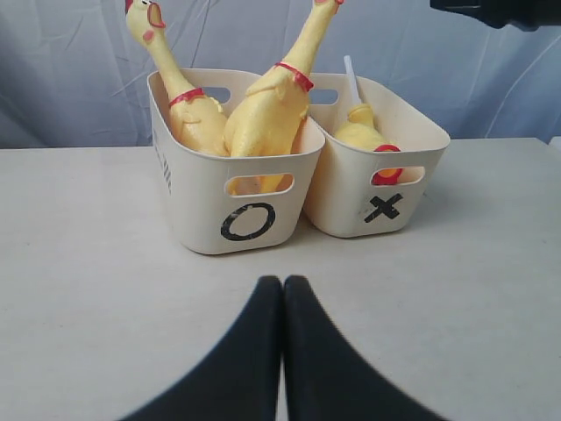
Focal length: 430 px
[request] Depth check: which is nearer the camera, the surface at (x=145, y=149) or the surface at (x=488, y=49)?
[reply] The nearer one is the surface at (x=145, y=149).
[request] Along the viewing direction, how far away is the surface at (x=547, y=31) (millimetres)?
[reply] Its depth is about 969 mm.
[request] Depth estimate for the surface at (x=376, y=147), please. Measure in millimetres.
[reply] 531 mm, roughly.
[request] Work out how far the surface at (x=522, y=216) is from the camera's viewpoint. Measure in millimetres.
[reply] Estimated at 711 mm.
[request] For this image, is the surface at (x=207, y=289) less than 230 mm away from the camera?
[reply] No.
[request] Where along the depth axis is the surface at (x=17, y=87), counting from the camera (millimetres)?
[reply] Roughly 778 mm from the viewpoint.
